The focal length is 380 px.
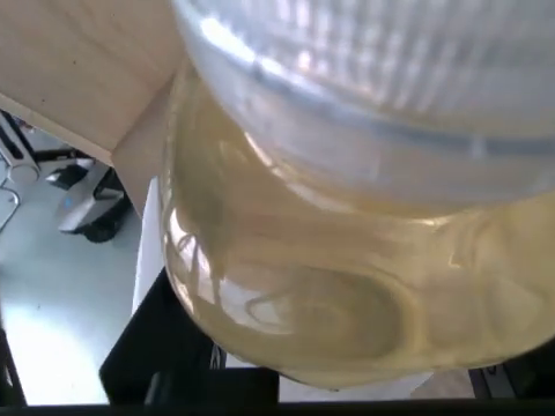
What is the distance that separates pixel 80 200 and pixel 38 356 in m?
0.789

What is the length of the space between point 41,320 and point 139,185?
6.191ft

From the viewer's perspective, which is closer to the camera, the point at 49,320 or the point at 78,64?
the point at 78,64

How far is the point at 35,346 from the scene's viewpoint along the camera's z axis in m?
1.912

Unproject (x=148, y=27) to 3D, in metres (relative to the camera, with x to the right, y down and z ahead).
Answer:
(-0.173, -0.245, 0.516)

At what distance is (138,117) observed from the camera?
57.6 cm

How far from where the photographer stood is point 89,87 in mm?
523

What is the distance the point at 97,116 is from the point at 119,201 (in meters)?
1.383

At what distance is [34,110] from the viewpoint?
51.0 cm

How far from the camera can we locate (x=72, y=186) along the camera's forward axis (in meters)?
1.874

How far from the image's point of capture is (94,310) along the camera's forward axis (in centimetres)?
178.5

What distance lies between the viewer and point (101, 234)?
6.141 ft

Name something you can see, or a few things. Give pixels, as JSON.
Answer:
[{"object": "bottle", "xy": [379, 288]}]

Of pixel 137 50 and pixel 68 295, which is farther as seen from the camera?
pixel 68 295

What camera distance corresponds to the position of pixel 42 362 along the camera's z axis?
183.5 centimetres

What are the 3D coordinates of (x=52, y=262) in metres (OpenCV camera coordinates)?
(-1.239, 0.303, 2.148)

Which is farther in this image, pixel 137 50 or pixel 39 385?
pixel 39 385

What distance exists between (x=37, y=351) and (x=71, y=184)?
2.720 ft
